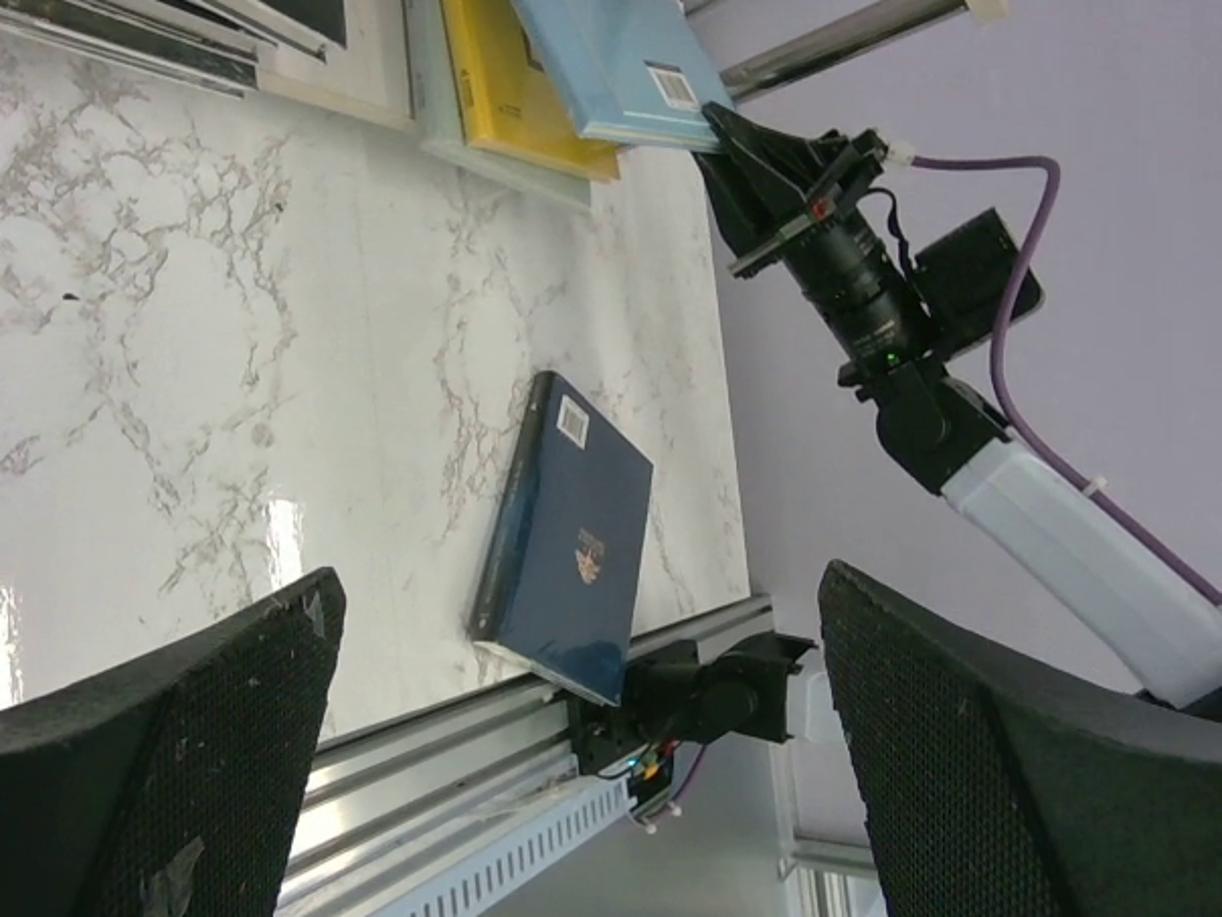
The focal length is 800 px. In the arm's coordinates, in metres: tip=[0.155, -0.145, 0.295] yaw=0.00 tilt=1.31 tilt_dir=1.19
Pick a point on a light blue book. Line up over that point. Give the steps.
Light blue book: pixel (630, 71)
Spot straight below the gripper: (1, 626)
Offset right in the picture ≈ 0.191 m
Offset up in the picture ≈ 0.301 m
Picture right, in the arm's axes = (cos(yaw), sin(yaw)) = (cos(0.00), sin(0.00)) = (1.000, 0.000)
Picture up, in the arm's axes = (-sin(yaw), cos(yaw)) = (0.000, 1.000)
Move = offset right × picture right + offset up × picture up = 0.191 × (1.000, 0.000) + 0.301 × (0.000, 1.000) = (0.191, 0.301) m
New position = tip + move = (0.155, -0.145) + (0.191, 0.301) = (0.346, 0.156) m
Length of the move = √(0.191² + 0.301²) = 0.356 m
Lined up before moving (within 0.02 m)? 0.356 ≥ 0.02, so no
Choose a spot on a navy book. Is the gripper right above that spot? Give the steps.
Navy book: pixel (559, 584)
Spot straight below the gripper: (1, 626)
Offset right in the picture ≈ 0.331 m
Offset up in the picture ≈ 0.044 m
Picture right, in the arm's axes = (cos(yaw), sin(yaw)) = (cos(0.00), sin(0.00)) = (1.000, 0.000)
Picture up, in the arm's axes = (-sin(yaw), cos(yaw)) = (0.000, 1.000)
Move = offset right × picture right + offset up × picture up = 0.331 × (1.000, 0.000) + 0.044 × (0.000, 1.000) = (0.331, 0.044) m
New position = tip + move = (0.155, -0.145) + (0.331, 0.044) = (0.486, -0.101) m
Length of the move = √(0.331² + 0.044²) = 0.334 m
Lined up (within 0.02 m)? 0.334 ≥ 0.02, so no
